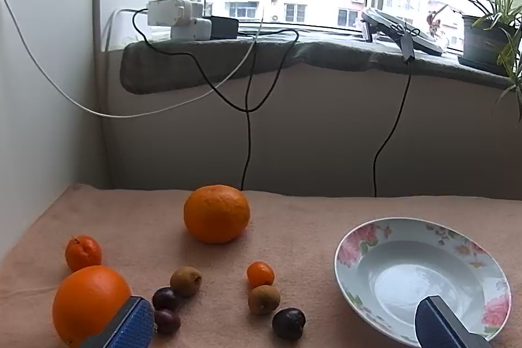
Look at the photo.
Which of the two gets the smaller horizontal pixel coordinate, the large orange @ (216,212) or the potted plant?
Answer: the large orange
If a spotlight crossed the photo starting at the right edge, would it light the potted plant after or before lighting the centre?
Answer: before
